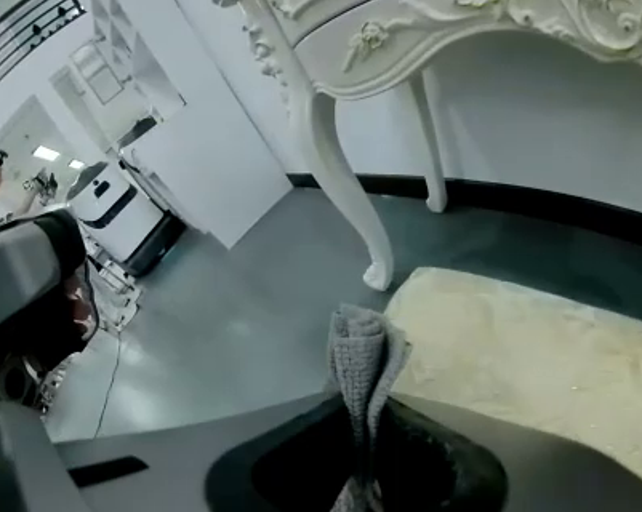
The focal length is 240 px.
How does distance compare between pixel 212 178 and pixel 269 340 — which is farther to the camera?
pixel 212 178

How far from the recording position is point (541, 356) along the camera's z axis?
8.4 cm

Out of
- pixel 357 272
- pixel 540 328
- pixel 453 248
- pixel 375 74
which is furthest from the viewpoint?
pixel 357 272

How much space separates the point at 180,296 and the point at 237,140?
38.48 inches

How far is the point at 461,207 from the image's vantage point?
2.453ft

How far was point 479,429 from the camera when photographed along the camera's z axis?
0.188 feet

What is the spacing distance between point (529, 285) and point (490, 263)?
0.125 m

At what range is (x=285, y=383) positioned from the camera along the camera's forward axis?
0.698 metres

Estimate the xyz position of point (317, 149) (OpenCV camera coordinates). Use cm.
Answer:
(-0.9, -18.3, 40.5)

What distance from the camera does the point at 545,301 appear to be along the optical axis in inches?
4.04

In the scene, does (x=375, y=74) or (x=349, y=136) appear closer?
(x=375, y=74)

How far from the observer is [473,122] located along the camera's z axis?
536 mm

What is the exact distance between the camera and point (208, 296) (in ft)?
4.076

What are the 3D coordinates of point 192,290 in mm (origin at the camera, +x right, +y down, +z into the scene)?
(-763, 193, 1393)

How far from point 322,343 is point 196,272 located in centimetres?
113.6

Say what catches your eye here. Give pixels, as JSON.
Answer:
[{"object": "seat", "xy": [613, 373]}, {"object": "folded cloth", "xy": [361, 349]}]

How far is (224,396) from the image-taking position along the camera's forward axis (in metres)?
0.790

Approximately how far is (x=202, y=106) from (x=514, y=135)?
1.374m
